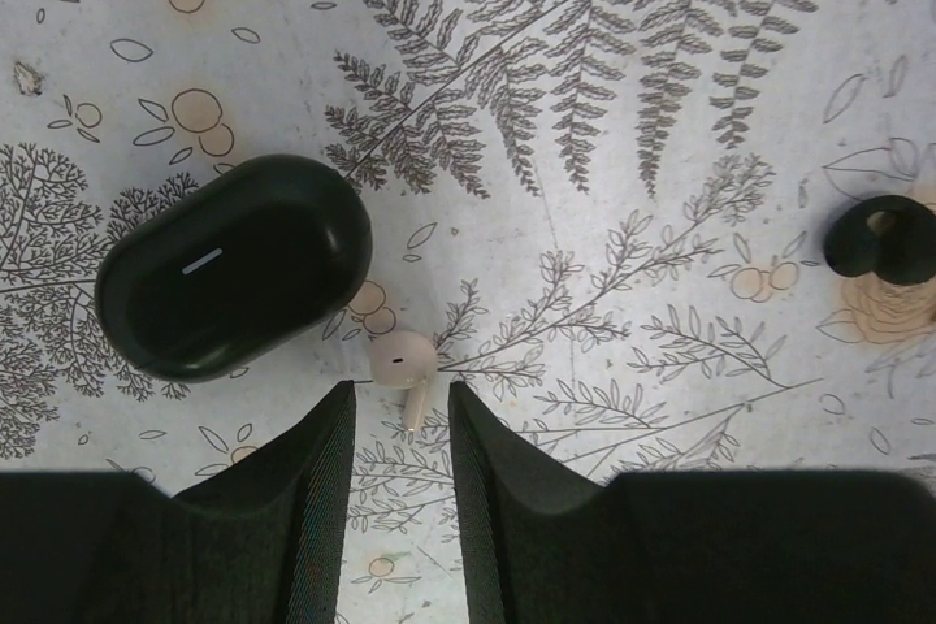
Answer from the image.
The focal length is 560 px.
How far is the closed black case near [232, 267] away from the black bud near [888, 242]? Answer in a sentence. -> As the crow flies, the closed black case near [232, 267] to the black bud near [888, 242] is 16.5 cm.
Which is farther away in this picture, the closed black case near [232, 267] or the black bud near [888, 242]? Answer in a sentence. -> Looking at the closed black case near [232, 267] and the black bud near [888, 242], the one further back is the black bud.
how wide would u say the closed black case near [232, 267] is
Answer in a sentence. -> From the image, the width of the closed black case near [232, 267] is estimated at 3.8 cm.
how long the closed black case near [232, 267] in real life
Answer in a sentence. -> The longest measurement of the closed black case near [232, 267] is around 6.5 cm.
